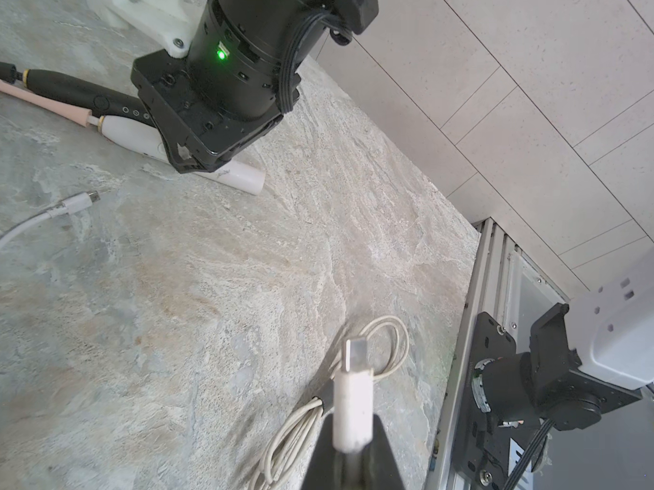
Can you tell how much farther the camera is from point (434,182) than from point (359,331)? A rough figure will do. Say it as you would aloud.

two hundred forty-three millimetres

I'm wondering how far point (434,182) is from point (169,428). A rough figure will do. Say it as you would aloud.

five hundred four millimetres

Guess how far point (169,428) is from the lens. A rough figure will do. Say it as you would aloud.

two hundred nineteen millimetres

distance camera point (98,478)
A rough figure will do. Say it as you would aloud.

one hundred ninety-four millimetres

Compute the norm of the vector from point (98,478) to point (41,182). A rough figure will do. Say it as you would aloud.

one hundred ninety millimetres

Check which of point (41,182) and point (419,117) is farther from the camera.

point (419,117)

